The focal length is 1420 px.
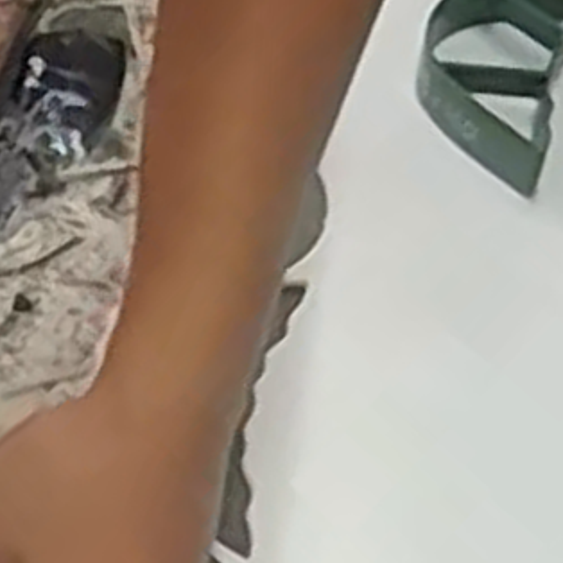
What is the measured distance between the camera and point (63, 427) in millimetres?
394

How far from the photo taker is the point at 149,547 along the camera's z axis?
1.292 ft

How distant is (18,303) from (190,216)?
274 millimetres

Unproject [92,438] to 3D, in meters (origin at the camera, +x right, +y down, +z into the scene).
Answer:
(-0.053, 0.044, 0.393)

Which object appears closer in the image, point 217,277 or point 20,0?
point 217,277

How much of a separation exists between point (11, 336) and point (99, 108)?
0.506ft

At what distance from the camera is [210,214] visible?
38.2 cm

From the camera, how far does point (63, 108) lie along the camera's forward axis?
721mm

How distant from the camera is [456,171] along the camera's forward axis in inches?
26.98

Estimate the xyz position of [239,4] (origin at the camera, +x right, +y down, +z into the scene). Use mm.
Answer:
(-11, -71, 362)

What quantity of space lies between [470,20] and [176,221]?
39.4cm

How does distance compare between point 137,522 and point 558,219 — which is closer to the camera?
point 137,522

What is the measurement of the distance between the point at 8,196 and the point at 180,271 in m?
0.314

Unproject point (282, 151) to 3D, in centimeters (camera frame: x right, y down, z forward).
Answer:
(0.0, -3.5, 37.8)

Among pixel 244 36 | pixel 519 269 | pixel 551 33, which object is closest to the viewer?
pixel 244 36

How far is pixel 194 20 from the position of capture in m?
0.373

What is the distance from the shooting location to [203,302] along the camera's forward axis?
1.272 feet

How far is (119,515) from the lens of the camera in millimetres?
392

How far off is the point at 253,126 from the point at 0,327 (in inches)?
11.51

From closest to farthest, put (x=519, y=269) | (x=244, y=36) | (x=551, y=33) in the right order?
1. (x=244, y=36)
2. (x=519, y=269)
3. (x=551, y=33)

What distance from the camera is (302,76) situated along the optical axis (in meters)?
0.371

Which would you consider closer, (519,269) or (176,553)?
(176,553)

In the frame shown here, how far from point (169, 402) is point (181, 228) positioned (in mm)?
49
